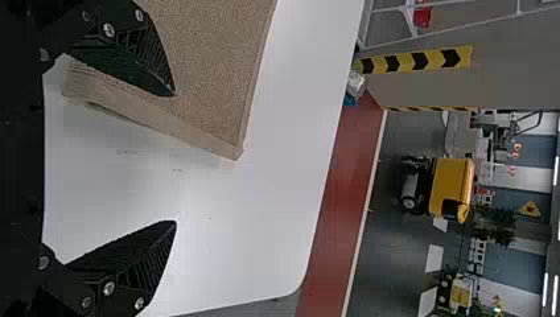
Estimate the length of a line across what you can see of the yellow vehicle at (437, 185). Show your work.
Real size ≈ 70.9 cm
Edges: (435, 215), (439, 158)
Size in the image = √((439 - 435)² + (215 - 158)²) = 57 px
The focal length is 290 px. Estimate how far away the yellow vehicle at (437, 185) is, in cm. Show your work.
Distance from the camera = focal length × real size / size in the image = 290 × 70.9 / 57 = 360.7 cm
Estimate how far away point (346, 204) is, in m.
2.531
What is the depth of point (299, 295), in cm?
204.1
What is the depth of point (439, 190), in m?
3.462
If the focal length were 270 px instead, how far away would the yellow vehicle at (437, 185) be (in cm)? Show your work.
Distance from the camera = focal length × real size / size in the image = 270 × 70.9 / 57 = 335.8 cm
